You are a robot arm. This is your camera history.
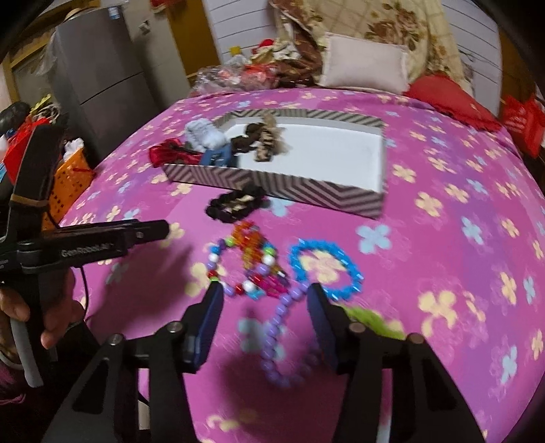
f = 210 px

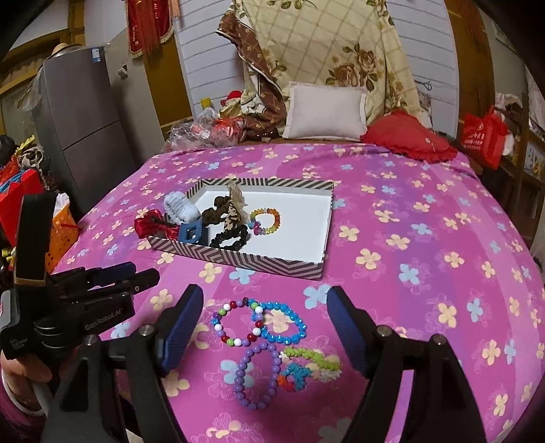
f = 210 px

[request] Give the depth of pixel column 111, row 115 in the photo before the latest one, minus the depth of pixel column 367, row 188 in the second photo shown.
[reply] 18.9 inches
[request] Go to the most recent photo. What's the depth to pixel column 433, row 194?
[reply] 15.1 inches
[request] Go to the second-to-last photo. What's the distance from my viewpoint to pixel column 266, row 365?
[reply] 5.1 inches
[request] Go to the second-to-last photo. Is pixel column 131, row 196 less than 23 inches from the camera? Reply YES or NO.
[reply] YES
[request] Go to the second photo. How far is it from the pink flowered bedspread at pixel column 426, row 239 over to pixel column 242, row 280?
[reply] 12.9 inches
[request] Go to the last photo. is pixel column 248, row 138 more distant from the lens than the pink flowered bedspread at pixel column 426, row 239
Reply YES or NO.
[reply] YES
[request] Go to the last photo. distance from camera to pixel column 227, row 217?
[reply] 15.7 inches
